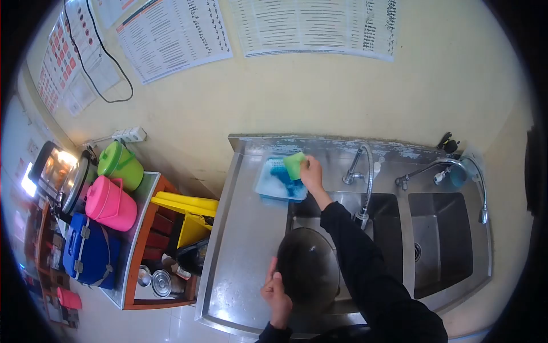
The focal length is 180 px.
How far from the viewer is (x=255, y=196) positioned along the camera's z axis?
0.673m

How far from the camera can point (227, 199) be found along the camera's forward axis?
0.675m

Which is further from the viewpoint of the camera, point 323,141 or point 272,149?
point 272,149

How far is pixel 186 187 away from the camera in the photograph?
125.0 centimetres

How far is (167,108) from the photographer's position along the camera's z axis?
66.1cm

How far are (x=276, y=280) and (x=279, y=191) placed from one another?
0.324 m

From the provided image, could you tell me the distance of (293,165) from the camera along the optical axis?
0.564m

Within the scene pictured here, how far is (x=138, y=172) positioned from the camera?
76.8 centimetres

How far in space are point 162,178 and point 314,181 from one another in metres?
0.806

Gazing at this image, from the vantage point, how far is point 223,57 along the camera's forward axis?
1.422 ft

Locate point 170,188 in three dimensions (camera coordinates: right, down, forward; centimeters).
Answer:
(-58.0, 10.7, 91.3)

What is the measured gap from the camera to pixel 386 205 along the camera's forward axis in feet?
2.256

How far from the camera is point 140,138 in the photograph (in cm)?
74.7

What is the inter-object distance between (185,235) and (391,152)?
1235mm

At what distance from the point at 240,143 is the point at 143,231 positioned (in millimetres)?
677

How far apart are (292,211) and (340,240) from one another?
19.09 inches

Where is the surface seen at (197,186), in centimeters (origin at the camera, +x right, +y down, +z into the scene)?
(-53.3, 12.0, 121.3)

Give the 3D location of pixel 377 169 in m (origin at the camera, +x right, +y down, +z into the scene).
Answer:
(0.383, -0.004, 0.549)

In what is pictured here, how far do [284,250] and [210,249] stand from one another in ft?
0.911
